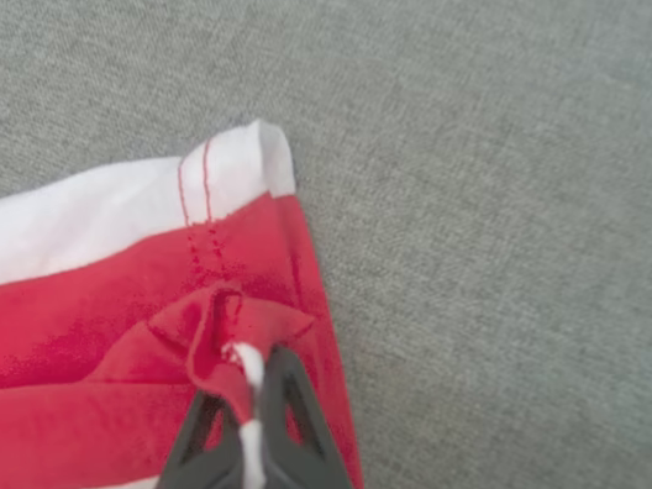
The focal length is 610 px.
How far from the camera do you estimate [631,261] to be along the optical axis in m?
0.142

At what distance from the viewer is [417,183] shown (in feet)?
0.479

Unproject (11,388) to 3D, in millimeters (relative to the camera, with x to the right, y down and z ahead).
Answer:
(-72, 33, 132)

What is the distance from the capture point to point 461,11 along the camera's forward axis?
6.27 inches

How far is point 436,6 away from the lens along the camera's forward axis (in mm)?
160

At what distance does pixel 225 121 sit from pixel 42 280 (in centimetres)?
5.9

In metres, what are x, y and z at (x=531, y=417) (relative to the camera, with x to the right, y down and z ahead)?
(0.043, 0.037, 0.133)

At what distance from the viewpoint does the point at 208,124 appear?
0.151 meters

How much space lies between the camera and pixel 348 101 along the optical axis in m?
0.152

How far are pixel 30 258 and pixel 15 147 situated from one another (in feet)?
0.105

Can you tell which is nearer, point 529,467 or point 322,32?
point 529,467

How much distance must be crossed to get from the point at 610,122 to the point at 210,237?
9.6cm

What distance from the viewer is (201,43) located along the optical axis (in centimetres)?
15.7

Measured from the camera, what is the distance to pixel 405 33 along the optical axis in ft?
0.516

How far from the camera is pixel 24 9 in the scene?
162 mm

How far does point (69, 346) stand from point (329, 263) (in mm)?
63

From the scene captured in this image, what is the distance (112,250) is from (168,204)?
17 millimetres

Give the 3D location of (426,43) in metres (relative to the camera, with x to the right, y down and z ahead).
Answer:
(0.024, -0.050, 0.157)

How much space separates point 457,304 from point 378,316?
17 mm
